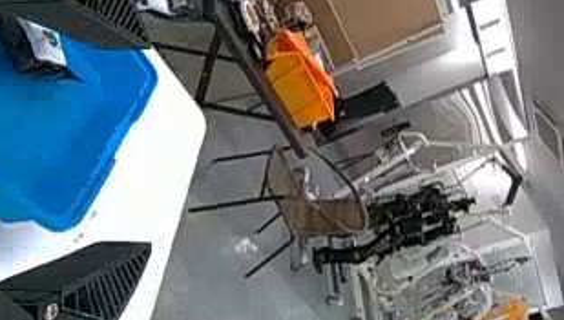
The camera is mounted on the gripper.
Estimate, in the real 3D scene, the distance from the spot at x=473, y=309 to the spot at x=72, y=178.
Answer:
4.96 m.
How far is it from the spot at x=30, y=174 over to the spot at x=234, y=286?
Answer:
1.91 m.
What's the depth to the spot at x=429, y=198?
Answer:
2.95 m.
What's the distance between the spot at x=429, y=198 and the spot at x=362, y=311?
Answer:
1.50 m.
